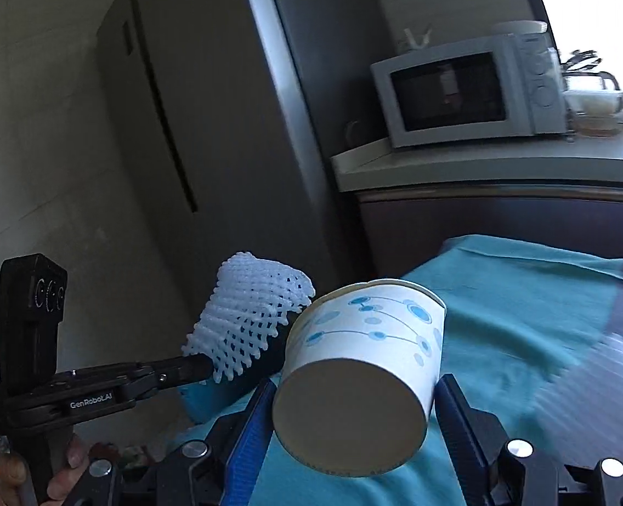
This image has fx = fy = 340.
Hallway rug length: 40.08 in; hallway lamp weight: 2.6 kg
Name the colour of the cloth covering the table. Teal
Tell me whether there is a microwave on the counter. Yes, there is a microwave on the counter.
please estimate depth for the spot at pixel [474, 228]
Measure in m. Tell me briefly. Around 0.61 m.
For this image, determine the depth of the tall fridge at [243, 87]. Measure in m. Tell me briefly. It's roughly 0.70 m from the lens.
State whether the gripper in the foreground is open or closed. Open, around a paper cup
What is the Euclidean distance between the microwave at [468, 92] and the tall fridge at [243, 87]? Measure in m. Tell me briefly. It comes to 0.51 m.
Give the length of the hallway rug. 40.08 in
